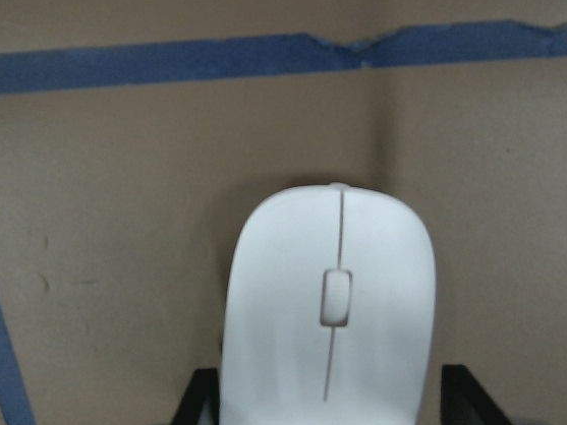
(1) At which pixel can you see a mouse, and how far away, in mm? Not visible? Then just say "not visible".
Solution: (327, 316), 128 mm
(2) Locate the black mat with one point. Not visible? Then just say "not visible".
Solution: not visible
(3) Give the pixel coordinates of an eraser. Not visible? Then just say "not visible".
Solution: not visible
(4) Report the depth value at the point at (211, 171). Give it in mm.
Solution: I'd say 135 mm.
